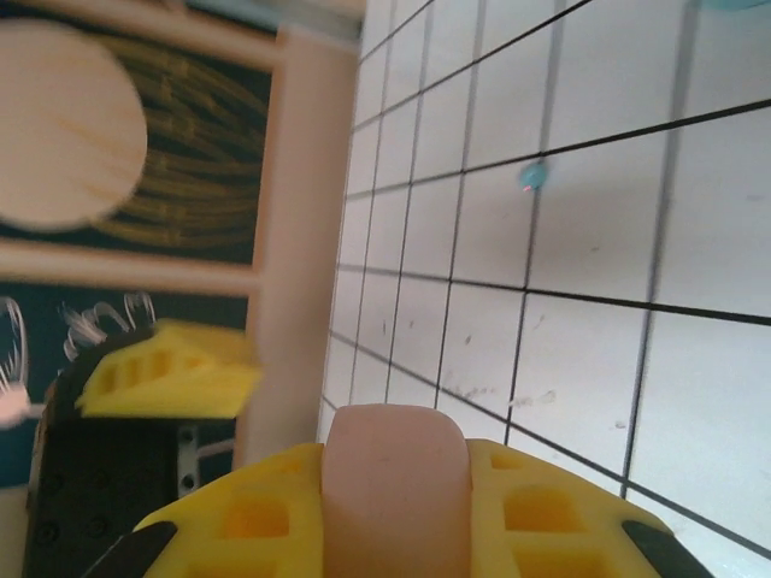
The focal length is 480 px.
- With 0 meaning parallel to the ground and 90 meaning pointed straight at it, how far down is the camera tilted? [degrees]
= 26
